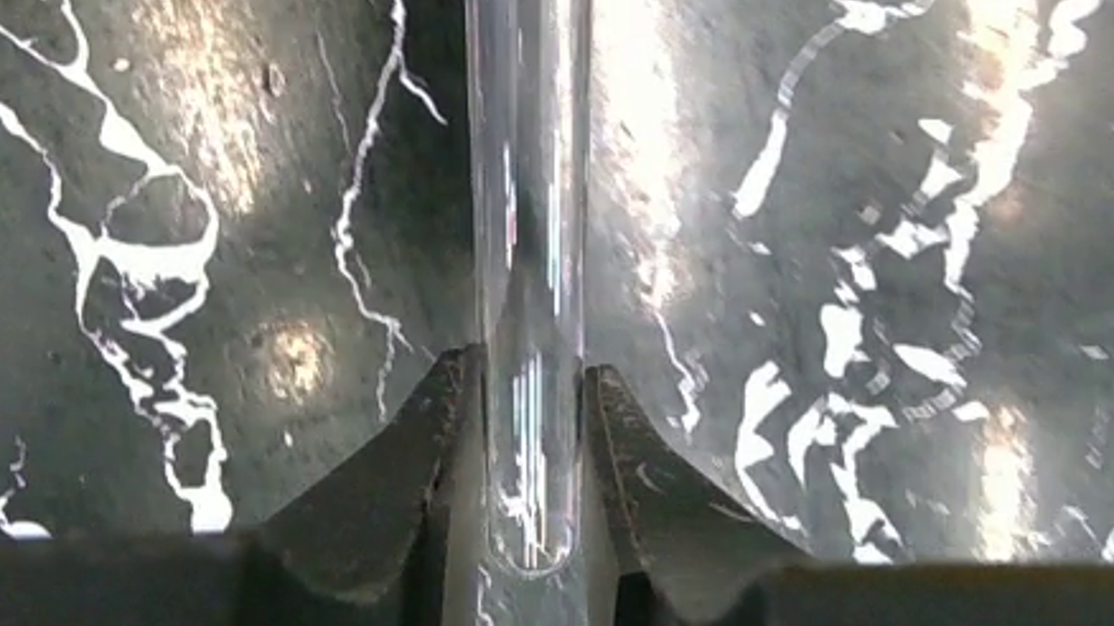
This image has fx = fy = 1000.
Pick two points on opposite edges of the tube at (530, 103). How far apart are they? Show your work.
True size ≈ 1.6 cm
Edge pixels: (471, 103), (588, 103)
Size in the image = 588 − 471 = 117 px
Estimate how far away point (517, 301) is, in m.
0.142
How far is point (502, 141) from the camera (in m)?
0.129
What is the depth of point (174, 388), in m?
0.176
